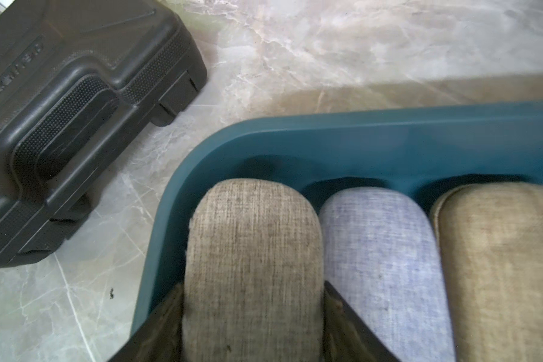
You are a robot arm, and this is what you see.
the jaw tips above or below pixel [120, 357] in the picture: above
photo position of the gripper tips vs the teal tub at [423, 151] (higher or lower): lower
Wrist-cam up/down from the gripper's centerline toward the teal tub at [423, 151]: up
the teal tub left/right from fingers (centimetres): 8.2 right
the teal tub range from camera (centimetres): 9.8
